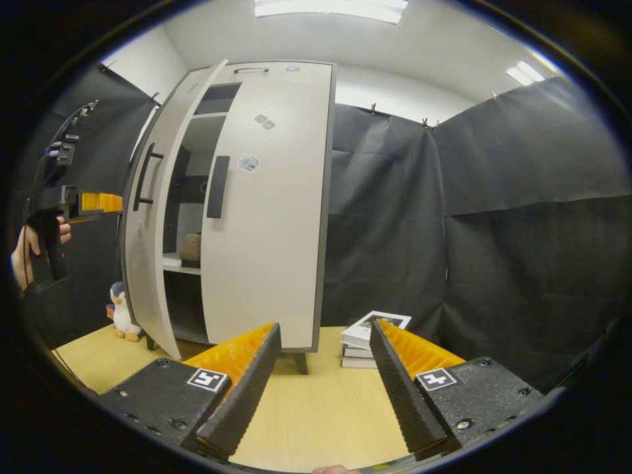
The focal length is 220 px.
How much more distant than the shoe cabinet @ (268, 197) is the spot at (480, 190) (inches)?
~14.3 in.

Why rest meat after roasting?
To keep it juicy

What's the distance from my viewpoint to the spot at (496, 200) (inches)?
~27.7 in.

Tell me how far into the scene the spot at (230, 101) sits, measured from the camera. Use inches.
~21.8 in.

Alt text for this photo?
A gripper faces a pale cabinet with one door ajar, set on a wooden surface against black sheeting.

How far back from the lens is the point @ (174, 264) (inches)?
~16.4 in.

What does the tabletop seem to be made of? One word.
Wood

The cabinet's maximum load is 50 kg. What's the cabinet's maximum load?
The cabinet's maximum load is 50 kg.

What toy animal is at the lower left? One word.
Penguin

